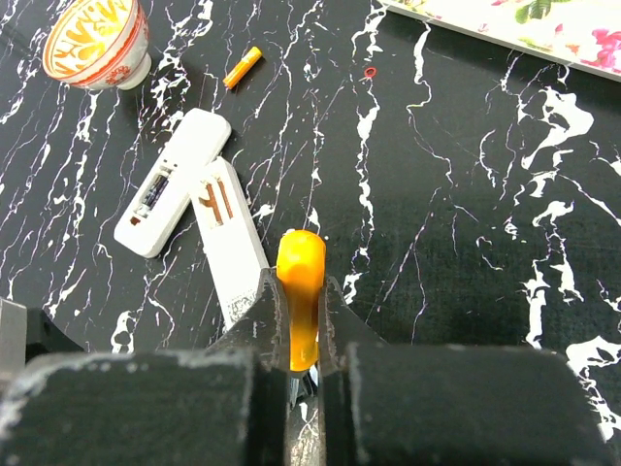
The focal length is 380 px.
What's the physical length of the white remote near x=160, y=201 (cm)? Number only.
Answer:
13.1
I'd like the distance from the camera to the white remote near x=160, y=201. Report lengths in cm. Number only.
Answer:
30.4
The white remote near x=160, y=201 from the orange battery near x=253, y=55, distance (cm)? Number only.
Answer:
15.4
